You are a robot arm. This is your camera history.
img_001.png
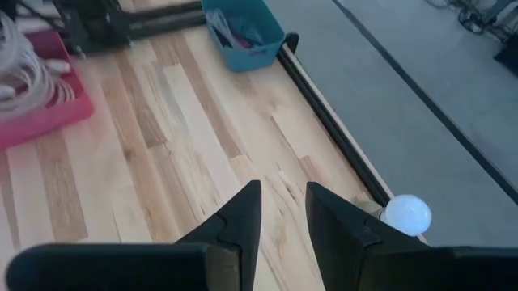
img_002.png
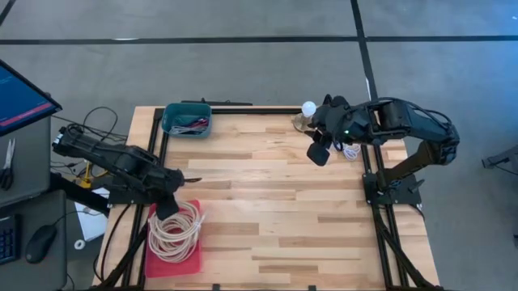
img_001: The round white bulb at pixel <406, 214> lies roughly 0.338 m from the fingertips.
